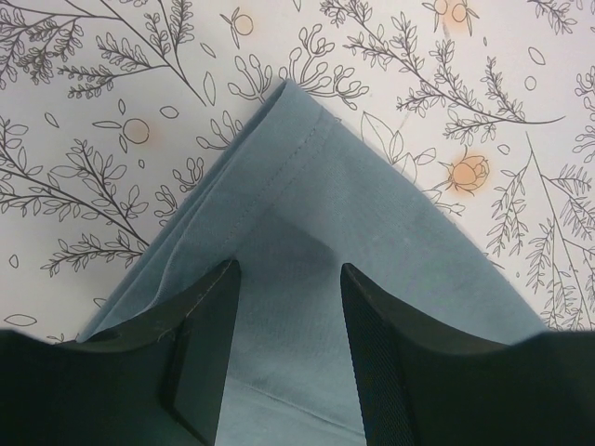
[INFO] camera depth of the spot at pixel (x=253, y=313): 161 millimeters.
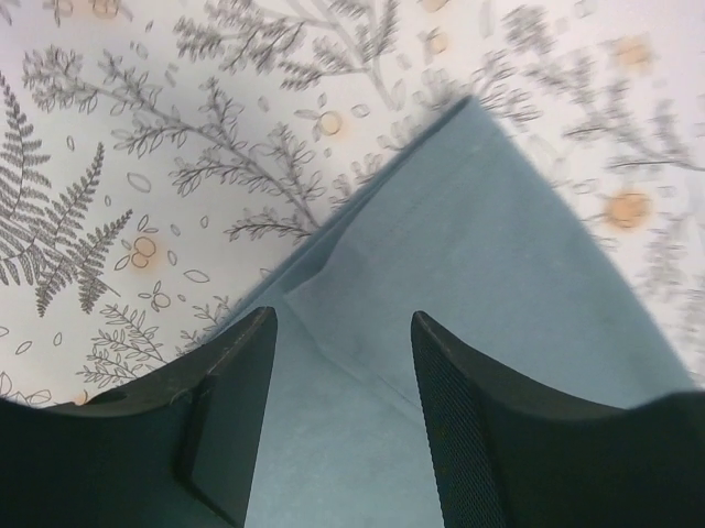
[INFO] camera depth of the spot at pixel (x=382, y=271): 195 millimeters.
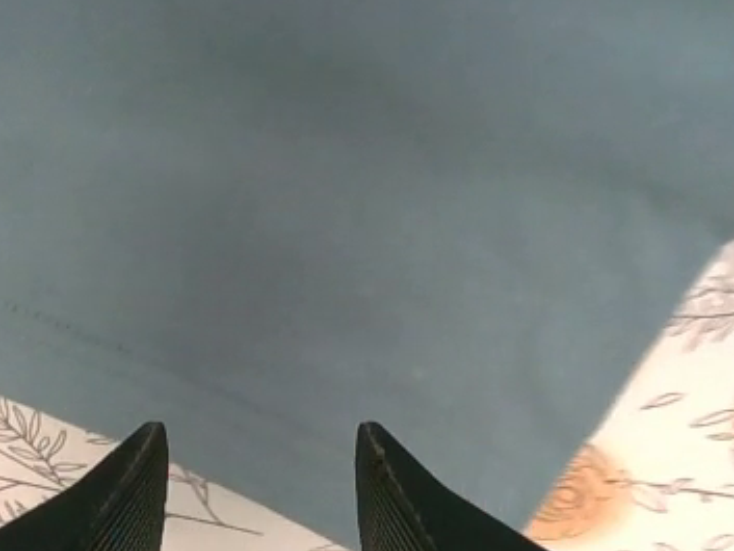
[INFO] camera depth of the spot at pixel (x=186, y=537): 205 millimeters.
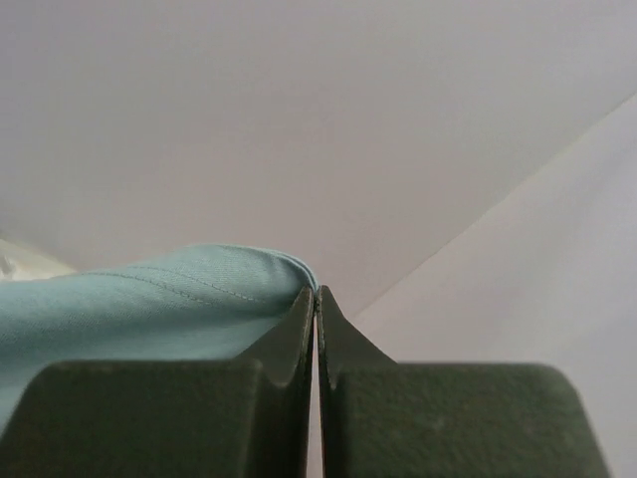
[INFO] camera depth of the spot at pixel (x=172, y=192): 601 millimeters.
